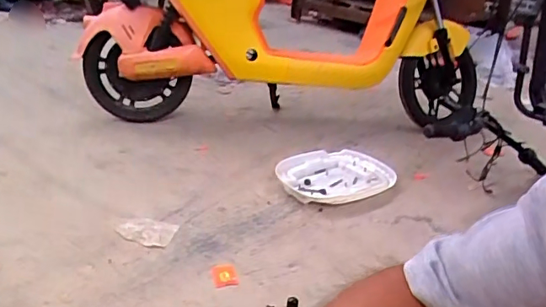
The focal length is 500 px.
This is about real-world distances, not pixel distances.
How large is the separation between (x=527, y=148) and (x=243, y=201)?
0.93 meters

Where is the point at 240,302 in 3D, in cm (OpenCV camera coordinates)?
(-6.6, 30.4, 102.7)

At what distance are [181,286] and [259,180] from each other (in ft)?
1.84

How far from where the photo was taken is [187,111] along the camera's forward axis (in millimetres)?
2006

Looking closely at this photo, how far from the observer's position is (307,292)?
3.589ft

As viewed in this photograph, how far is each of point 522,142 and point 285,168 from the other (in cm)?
76.1

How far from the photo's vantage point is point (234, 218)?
1.30 metres

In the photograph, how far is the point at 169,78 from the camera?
1.89m

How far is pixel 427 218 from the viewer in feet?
4.53

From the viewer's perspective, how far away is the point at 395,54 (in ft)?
6.14

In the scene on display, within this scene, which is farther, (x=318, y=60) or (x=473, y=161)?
(x=318, y=60)

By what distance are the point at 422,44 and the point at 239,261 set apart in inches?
46.88

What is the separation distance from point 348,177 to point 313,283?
1.703 feet

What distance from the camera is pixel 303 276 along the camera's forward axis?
3.657 ft

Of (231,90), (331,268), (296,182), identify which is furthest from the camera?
(231,90)

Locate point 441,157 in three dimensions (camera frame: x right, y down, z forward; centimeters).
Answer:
(58.5, 1.3, 175.1)

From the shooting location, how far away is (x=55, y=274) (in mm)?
1041

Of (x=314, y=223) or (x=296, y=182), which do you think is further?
(x=296, y=182)

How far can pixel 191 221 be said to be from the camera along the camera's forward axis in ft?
4.19

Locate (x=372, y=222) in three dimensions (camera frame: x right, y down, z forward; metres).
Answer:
(0.263, 0.182, 1.336)

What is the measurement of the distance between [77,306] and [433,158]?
124.1 centimetres

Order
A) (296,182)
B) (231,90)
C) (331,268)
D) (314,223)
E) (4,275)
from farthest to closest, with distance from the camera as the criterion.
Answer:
(231,90)
(296,182)
(314,223)
(331,268)
(4,275)

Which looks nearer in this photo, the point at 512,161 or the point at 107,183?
the point at 107,183
